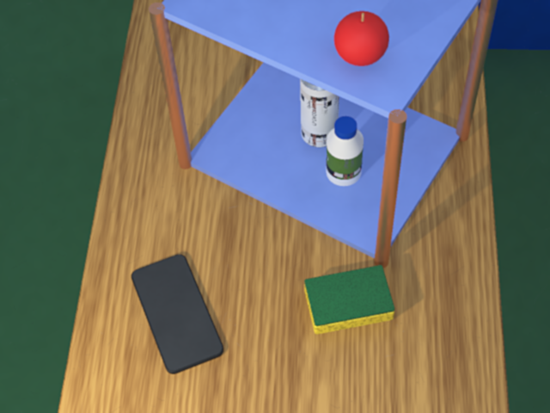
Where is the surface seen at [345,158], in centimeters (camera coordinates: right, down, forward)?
(9.4, -6.4, 132.9)

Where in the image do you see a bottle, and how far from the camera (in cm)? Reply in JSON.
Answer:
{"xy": [345, 152], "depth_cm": 132.0}

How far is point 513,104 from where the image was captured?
8.646ft

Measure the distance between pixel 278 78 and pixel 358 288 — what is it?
0.383 meters

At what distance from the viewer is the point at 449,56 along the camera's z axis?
152.0cm

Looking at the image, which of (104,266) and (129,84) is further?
(129,84)

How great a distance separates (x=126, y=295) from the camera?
131.2 centimetres

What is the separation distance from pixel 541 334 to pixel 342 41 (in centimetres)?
139.4

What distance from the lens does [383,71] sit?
110.0 cm

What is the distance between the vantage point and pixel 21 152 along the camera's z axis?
2603mm

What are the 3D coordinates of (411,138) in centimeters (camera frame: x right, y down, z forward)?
(19.5, -9.7, 142.4)

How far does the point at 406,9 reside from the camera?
115.1 centimetres

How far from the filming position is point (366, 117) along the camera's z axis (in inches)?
57.00

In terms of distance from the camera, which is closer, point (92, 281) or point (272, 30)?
point (272, 30)

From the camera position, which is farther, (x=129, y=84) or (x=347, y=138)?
(x=129, y=84)

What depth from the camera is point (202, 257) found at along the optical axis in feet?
4.396

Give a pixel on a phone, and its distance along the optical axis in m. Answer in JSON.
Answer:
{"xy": [177, 314], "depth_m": 1.285}

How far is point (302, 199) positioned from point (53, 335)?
1.130 meters

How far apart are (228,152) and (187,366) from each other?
33.0 centimetres
